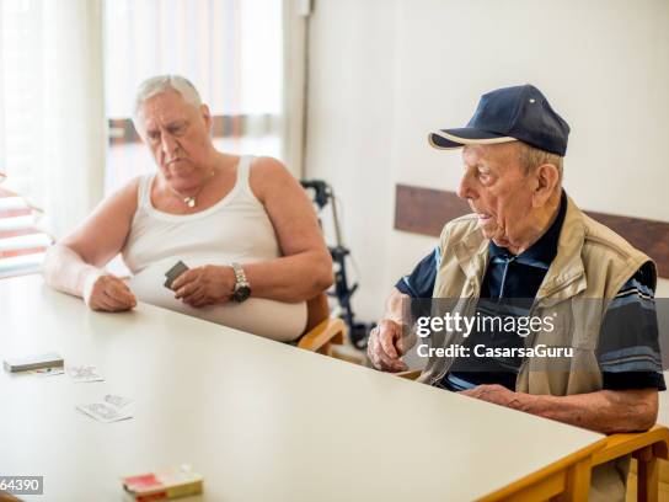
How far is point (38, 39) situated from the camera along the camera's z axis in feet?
10.9

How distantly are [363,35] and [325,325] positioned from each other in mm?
1971

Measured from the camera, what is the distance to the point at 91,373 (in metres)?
2.01

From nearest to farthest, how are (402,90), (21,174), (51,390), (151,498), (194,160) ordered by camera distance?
(151,498)
(51,390)
(194,160)
(21,174)
(402,90)

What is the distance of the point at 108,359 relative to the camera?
211cm

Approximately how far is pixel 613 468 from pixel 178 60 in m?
2.63

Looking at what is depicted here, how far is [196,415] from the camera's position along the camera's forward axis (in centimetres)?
178

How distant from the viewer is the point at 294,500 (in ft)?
4.68

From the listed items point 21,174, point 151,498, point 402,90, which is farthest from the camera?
point 402,90

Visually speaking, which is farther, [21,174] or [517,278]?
[21,174]

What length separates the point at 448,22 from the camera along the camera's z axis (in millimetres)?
3775

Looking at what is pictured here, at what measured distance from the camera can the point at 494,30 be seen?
142 inches

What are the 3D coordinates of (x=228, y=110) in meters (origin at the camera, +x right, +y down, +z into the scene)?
(-0.49, -0.64, 4.25)

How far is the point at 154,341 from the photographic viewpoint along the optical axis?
7.37 ft

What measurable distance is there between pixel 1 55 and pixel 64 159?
452 mm

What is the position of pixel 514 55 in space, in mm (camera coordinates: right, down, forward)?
(692, -749, 3566)

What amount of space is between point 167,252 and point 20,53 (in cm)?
103

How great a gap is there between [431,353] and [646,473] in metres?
0.57

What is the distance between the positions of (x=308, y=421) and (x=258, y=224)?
1.18m

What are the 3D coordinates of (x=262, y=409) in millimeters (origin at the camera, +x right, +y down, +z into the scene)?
(-141, 309, 1816)

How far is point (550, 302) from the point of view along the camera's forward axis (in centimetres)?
204

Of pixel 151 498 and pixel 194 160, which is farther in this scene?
pixel 194 160

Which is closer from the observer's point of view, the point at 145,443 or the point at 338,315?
the point at 145,443
